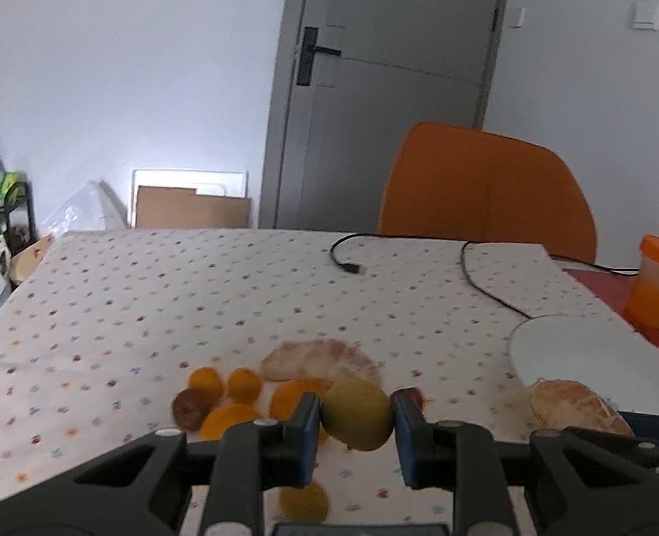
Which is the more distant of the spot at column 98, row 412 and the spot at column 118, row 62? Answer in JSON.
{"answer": "spot at column 118, row 62"}
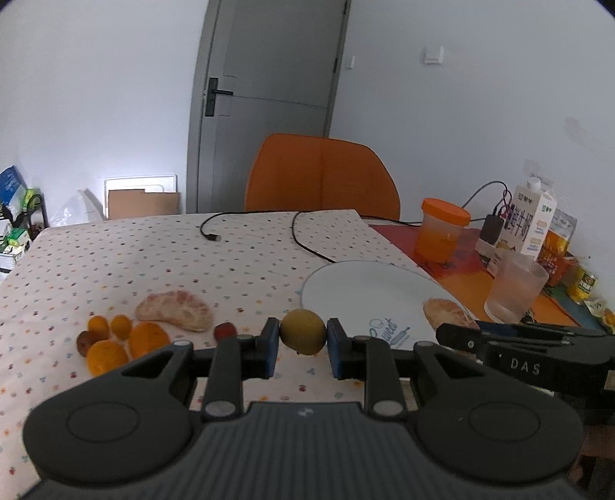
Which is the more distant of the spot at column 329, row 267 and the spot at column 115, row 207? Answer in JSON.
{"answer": "spot at column 115, row 207"}
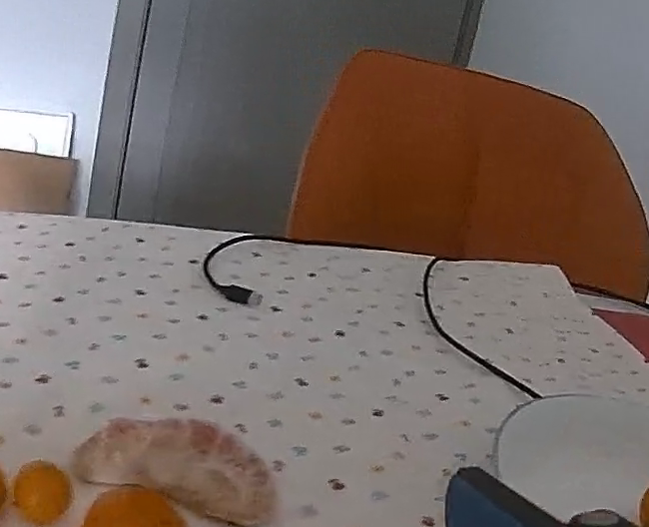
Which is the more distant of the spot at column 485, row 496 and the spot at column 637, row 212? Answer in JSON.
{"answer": "spot at column 637, row 212"}
